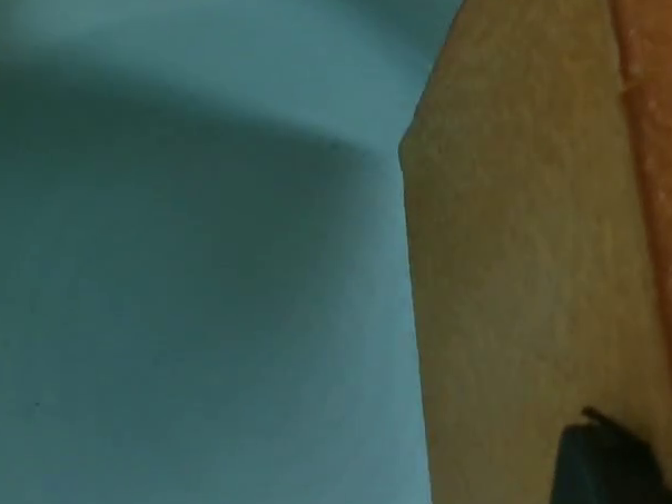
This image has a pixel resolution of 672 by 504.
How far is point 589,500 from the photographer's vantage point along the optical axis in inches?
3.96

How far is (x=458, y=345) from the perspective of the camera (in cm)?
17.8

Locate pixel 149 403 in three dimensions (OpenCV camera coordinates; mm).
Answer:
(-40, 32, 213)

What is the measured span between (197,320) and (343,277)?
38mm

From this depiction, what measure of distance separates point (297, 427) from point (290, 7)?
96 mm

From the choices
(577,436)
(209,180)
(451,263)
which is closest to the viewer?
(577,436)

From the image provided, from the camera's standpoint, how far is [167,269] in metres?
0.22

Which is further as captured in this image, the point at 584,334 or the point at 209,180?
the point at 209,180

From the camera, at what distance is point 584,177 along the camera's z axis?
109 mm

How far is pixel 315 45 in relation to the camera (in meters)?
0.23

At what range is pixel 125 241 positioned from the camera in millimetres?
213

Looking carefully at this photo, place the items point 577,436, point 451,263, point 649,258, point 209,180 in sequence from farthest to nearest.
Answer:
1. point 209,180
2. point 451,263
3. point 577,436
4. point 649,258

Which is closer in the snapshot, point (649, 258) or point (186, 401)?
point (649, 258)

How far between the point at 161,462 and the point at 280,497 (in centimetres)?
2.9

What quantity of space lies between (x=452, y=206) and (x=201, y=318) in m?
0.07

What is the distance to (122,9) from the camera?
0.21 m

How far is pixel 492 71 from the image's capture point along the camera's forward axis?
5.81 inches

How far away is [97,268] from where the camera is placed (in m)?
0.21

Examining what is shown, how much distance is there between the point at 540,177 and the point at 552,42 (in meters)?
0.02

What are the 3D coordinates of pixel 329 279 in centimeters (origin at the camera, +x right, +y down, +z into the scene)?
(-0.1, 0.7, 23.6)

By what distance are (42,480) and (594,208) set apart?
13.7cm

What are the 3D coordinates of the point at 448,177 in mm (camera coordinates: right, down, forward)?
(20, -14, 184)
